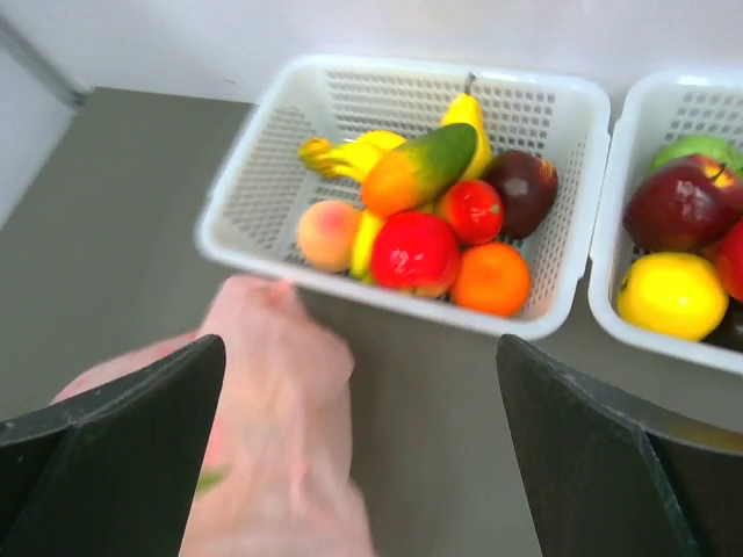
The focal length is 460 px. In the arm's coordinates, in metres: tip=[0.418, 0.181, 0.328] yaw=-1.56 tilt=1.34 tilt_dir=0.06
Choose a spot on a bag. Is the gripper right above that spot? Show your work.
Bag: at (276, 496)
Going straight down, the gripper lands at: (427, 450)
Offset right in the image ≈ -0.093 m
Offset up in the image ≈ -0.042 m
Image right, in the arm's axes = (cos(yaw), sin(yaw)) = (cos(-1.56), sin(-1.56)) = (0.011, -1.000)
Image up, in the arm's axes = (-sin(yaw), cos(yaw)) = (1.000, 0.011)
Move = offset right · image right + offset up · image up = -0.093 · (0.011, -1.000) + (-0.042) · (1.000, 0.011) = (-0.043, 0.093) m
Goal = tip + move = (0.418, 0.181) + (-0.043, 0.093) = (0.375, 0.274) m
Length of the move = √((-0.043)² + 0.093²) = 0.102 m
Lined up (within 0.02 m)? 0.102 ≥ 0.02, so no
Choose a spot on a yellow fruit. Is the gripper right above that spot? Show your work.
Yellow fruit: at (671, 293)
Going straight down, the gripper lands at: (427, 450)
Offset right in the image ≈ 0.210 m
Offset up in the image ≈ 0.108 m
Image right, in the arm's axes = (cos(yaw), sin(yaw)) = (cos(-1.56), sin(-1.56)) = (0.011, -1.000)
Image up, in the arm's axes = (-sin(yaw), cos(yaw)) = (1.000, 0.011)
Move = offset right · image right + offset up · image up = 0.210 · (0.011, -1.000) + 0.108 · (1.000, 0.011) = (0.110, -0.209) m
Goal = tip + move = (0.418, 0.181) + (0.110, -0.209) = (0.528, -0.028) m
Length of the move = √(0.110² + (-0.209)²) = 0.236 m
Lined up (within 0.02 m)? 0.236 ≥ 0.02, so no
